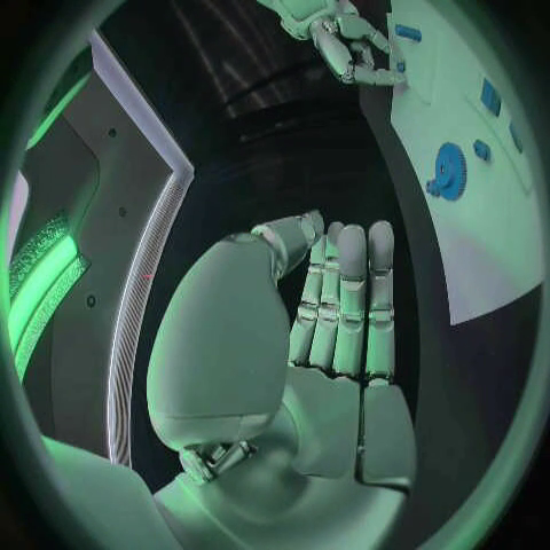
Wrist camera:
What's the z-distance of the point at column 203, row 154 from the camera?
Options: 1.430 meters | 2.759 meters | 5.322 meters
1.430 meters
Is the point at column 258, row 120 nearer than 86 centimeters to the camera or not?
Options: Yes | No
No
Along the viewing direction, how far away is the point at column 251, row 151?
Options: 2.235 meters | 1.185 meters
1.185 meters
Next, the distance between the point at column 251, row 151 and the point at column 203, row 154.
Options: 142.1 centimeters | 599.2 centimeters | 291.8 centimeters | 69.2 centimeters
69.2 centimeters
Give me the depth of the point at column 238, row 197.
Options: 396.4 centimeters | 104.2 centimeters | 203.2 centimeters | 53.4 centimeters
104.2 centimeters
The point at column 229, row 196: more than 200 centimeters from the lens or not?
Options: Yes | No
No
